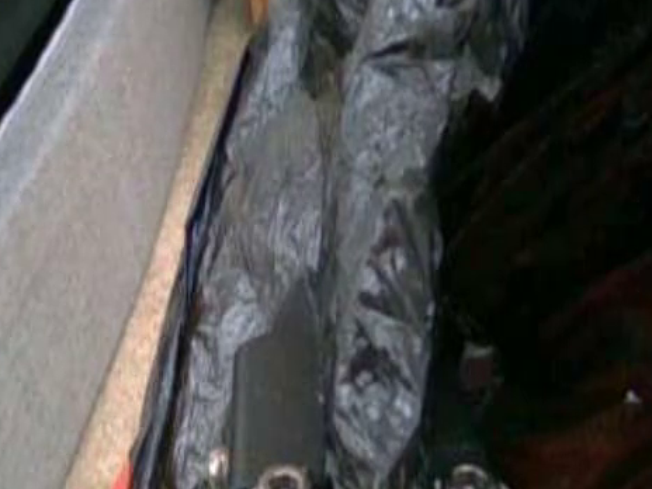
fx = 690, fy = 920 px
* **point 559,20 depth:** 16.8 cm.
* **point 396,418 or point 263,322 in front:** Point 396,418.
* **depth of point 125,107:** 62.4 cm.
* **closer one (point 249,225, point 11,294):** Point 249,225.
